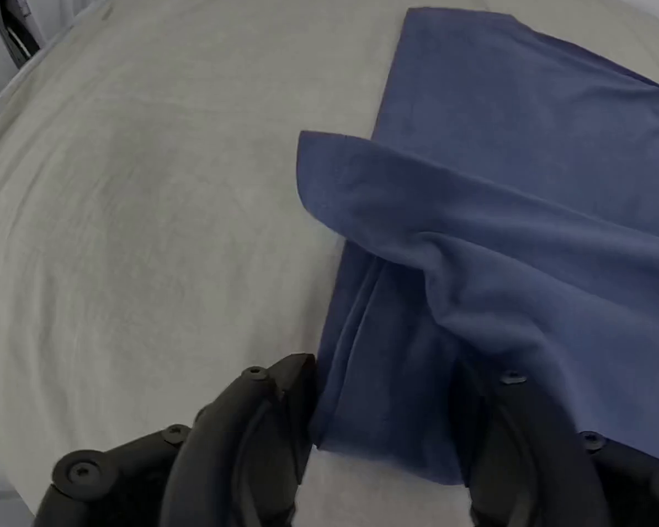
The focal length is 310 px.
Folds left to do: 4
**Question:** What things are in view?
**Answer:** A folded blue cloth, a pale fabric-covered surface and black gripper fingers.

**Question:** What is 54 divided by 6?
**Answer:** 9

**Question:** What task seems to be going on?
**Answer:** Folding or handling cloth

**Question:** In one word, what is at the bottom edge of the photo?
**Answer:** Gripper

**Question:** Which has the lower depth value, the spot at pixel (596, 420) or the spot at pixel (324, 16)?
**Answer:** spot at pixel (596, 420)

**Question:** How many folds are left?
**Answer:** 4 folds

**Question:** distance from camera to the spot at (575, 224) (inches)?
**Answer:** 5.4

